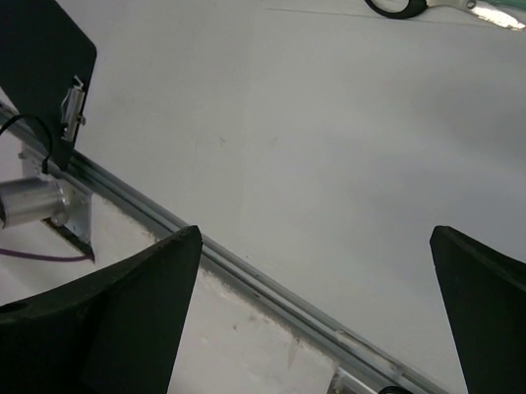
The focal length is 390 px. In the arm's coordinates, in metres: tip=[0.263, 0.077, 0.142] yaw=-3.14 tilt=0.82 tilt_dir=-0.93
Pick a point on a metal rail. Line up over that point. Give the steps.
Metal rail: at (379, 370)
Going straight down, the gripper lands at: (432, 169)
Offset right in the picture ≈ -0.039 m
Offset up in the picture ≈ -0.187 m
Picture right, in the arm's axes = (cos(yaw), sin(yaw)) = (cos(-3.14), sin(-3.14)) = (-1.000, -0.002)
Picture up, in the arm's axes = (-sin(yaw), cos(yaw)) = (0.002, -1.000)
Move = offset right · picture right + offset up · picture up = -0.039 · (-1.000, -0.002) + (-0.187) · (0.002, -1.000) = (0.039, 0.187) m
New position = tip + move = (0.263, 0.077) + (0.039, 0.187) = (0.302, 0.264) m
Distance to move = √(0.039² + 0.187²) = 0.191 m
Already lined up (within 0.02 m)? 0.191 ≥ 0.02, so no
